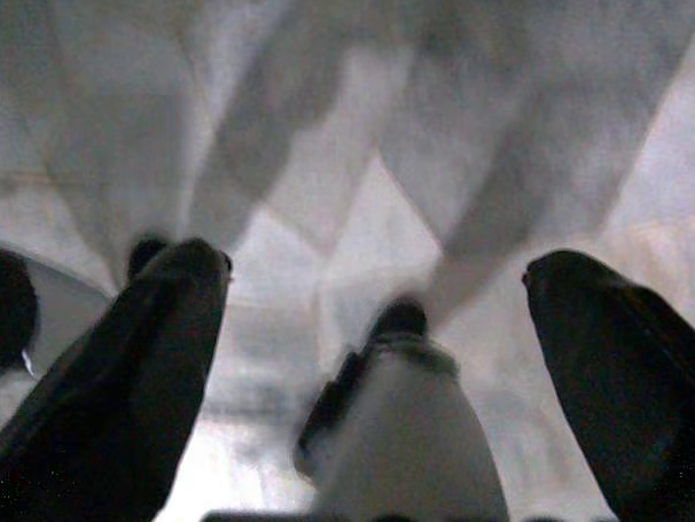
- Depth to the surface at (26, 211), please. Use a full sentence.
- Measured from the camera, the surface at (26, 211) is 62.1 cm away.
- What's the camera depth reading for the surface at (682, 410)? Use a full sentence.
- From the viewpoint of this photo, the surface at (682, 410) is 6.1 cm away.
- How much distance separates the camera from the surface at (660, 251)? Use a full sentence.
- From the lens, the surface at (660, 251) is about 58.5 cm away.
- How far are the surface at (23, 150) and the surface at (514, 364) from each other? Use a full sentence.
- The surface at (514, 364) lies at a distance from the surface at (23, 150) of about 70.6 cm.
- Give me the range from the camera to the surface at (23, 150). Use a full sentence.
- Seen from the camera, the surface at (23, 150) lies at a depth of 61.5 cm.
